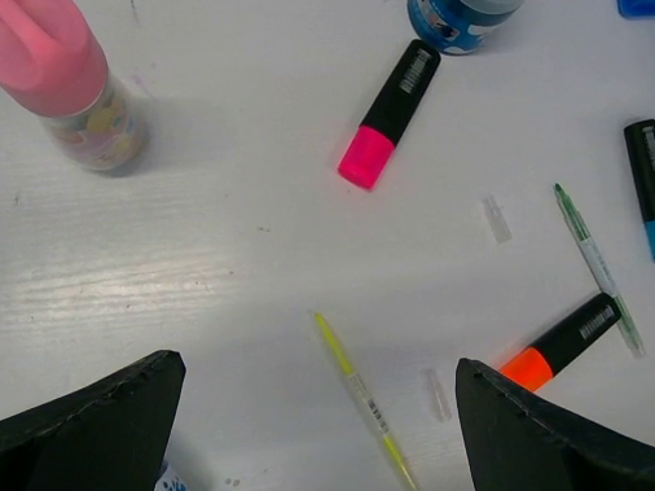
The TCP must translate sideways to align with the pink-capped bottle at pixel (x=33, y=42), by 10 centimeters left.
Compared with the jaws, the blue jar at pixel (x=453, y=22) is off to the right.
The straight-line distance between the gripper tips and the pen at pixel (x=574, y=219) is 29 centimeters.
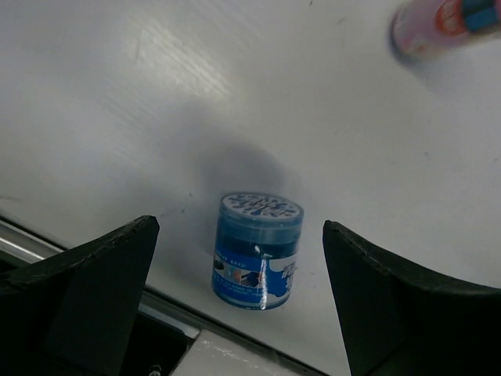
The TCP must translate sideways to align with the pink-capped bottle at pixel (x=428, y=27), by 13 centimeters right.
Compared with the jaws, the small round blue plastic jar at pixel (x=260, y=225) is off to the right.
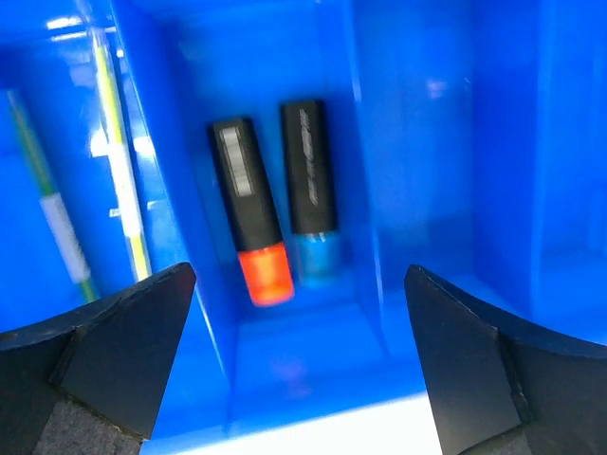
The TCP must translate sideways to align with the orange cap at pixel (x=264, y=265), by 2 centimeters left.
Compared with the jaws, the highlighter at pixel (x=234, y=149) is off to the left.
